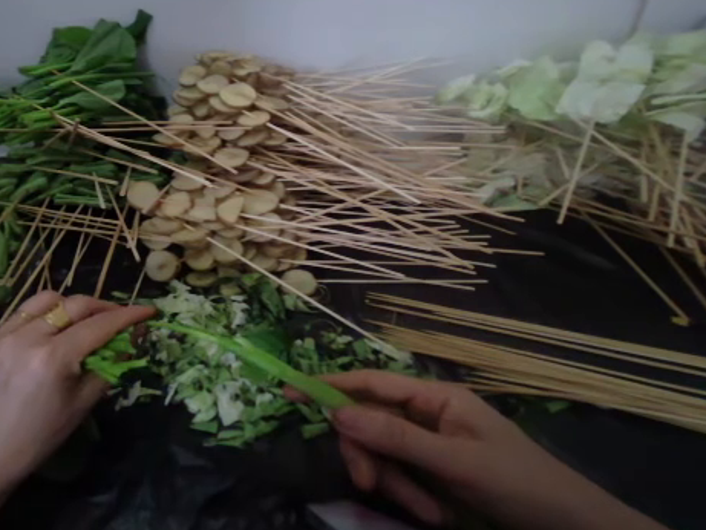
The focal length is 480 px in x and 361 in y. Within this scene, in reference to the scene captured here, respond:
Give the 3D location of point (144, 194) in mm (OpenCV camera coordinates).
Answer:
(-175, -76, 378)

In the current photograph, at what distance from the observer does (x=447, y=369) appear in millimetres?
401

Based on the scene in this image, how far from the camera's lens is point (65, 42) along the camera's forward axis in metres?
0.395

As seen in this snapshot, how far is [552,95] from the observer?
0.481 m

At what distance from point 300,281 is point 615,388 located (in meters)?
0.226

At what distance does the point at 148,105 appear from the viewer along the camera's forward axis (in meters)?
0.493

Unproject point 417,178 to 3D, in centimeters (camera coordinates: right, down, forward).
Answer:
(5.1, -9.5, 41.8)

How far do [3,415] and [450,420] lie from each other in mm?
212

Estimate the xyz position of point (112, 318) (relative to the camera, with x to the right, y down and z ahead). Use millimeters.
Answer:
(-132, 42, 253)

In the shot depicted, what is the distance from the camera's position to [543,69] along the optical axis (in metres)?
0.481

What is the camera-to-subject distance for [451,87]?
503 millimetres

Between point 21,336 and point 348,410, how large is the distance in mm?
168

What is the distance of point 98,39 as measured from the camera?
15.82 inches

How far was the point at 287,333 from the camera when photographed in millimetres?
392

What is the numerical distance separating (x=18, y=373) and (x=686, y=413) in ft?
1.327

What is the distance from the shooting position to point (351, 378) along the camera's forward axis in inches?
11.17
